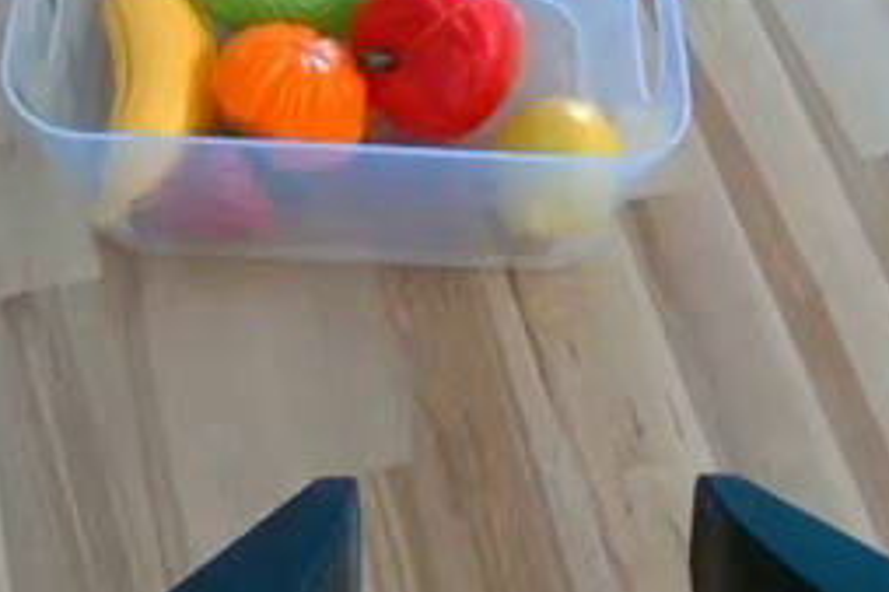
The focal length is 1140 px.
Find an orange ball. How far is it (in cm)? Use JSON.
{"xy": [288, 82], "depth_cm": 37.0}
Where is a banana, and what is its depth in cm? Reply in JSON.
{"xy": [155, 64], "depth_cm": 37.6}
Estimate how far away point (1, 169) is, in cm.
39.2
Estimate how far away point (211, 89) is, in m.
0.379
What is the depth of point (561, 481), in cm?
36.6
